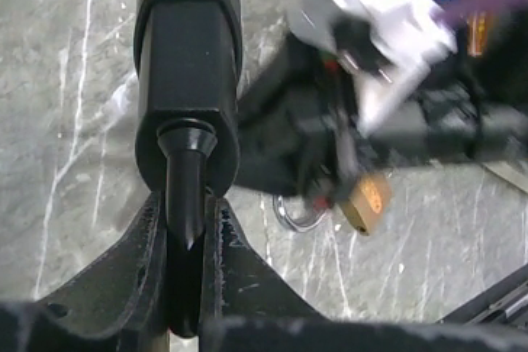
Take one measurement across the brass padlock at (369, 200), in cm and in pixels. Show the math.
Physical span ~ 5.3 cm
Opposite edges: (349, 224), (387, 181)
Span in the image = sqrt((387 - 349)**2 + (224 - 181)**2) = 57 px
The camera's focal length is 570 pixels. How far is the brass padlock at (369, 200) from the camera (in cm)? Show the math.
Depth = focal length * physical span / span in the image = 570 * 5.3 / 57 = 53.0 cm
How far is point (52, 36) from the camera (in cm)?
33.4
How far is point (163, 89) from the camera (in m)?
0.124
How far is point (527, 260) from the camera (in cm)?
73.4
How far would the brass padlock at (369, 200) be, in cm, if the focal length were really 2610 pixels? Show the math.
Depth = focal length * physical span / span in the image = 2610 * 5.3 / 57 = 242.7 cm
